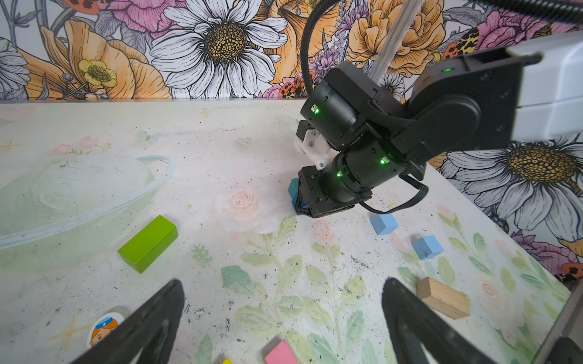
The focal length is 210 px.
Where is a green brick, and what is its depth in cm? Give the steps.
Location: (150, 241)
Endpoints: (138, 232), (160, 253)
Size in pixels = sqrt((160 - 138)**2 + (253 - 232)**2) = 30 px
Real size ~ 3.7 cm
Depth = focal length * real size / size in pixels = 210 * 3.7 / 30 = 25.9 cm
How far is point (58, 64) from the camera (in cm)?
41.7
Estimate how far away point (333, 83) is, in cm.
20.2
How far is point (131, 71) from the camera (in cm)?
47.5
